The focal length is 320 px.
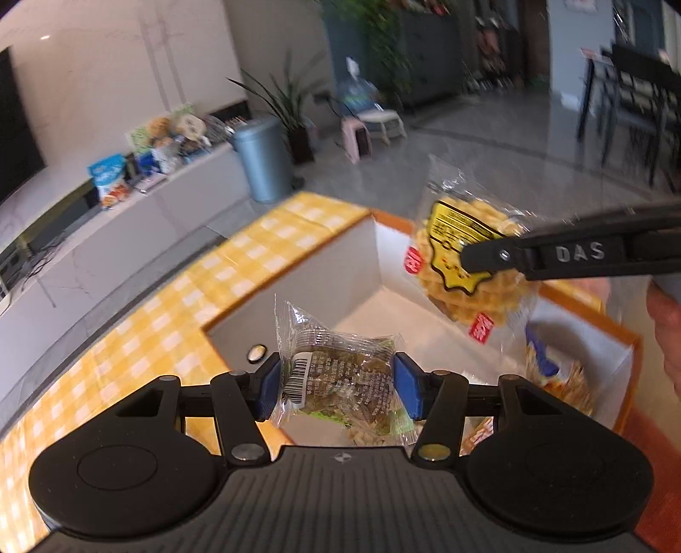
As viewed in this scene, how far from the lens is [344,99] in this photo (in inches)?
78.24

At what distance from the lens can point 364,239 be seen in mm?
312

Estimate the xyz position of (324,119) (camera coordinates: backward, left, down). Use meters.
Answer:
(-2.079, 0.128, -1.200)

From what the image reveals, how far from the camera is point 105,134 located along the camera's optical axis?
3.578 feet

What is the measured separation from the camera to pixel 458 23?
7.536 ft

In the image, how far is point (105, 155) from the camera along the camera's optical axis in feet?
3.728

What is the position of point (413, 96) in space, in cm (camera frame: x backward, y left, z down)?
(-222.9, -58.5, -154.8)

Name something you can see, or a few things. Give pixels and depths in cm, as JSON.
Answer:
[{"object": "yellow checked cloth", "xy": [179, 323], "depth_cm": 38.0}, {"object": "white box", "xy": [353, 264], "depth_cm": 31.5}]

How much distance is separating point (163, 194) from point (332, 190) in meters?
0.830

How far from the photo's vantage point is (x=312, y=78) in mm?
1850

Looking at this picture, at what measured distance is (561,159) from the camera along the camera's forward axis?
5.070 ft

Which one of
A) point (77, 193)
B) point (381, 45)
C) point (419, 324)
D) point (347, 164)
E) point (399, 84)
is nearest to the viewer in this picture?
point (419, 324)

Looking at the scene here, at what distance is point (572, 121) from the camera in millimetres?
2153

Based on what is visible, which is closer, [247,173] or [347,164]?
[247,173]

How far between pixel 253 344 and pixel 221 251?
0.282 m

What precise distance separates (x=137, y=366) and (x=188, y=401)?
335mm

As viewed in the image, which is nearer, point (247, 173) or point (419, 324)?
point (419, 324)

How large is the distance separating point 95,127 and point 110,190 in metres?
0.342
